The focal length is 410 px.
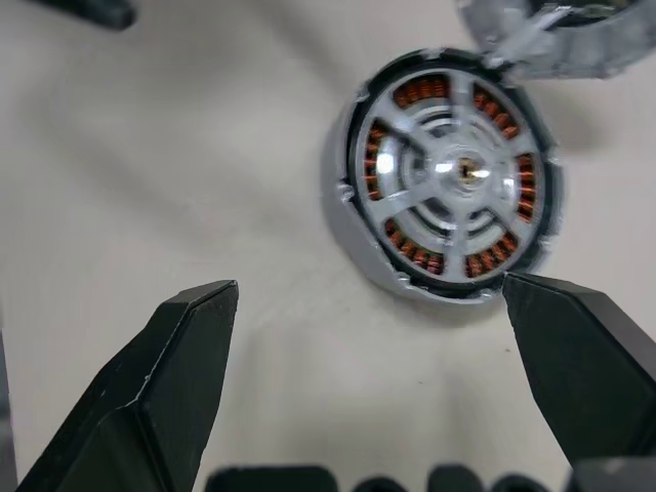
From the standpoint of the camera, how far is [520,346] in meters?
0.095

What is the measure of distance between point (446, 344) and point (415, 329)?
0.015 m

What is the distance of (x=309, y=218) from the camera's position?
158 millimetres

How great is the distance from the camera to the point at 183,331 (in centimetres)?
7.1

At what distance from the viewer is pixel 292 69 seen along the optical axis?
0.167 m

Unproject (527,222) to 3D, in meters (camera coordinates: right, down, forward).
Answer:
(0.082, -0.009, 0.160)

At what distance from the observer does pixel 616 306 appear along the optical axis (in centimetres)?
7.4

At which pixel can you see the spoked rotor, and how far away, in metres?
[455,170], 0.151 metres

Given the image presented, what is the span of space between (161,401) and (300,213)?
104mm

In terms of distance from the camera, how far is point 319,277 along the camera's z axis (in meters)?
0.156

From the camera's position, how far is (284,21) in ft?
0.554

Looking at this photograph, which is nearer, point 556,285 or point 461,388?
point 556,285

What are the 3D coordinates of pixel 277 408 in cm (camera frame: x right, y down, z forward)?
(-1.6, 5.8, 14.2)

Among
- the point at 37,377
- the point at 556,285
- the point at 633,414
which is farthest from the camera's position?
the point at 37,377

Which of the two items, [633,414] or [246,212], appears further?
[246,212]

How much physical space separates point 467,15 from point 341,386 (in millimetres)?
140

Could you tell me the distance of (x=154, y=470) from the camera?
6.3 centimetres

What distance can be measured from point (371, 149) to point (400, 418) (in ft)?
0.337
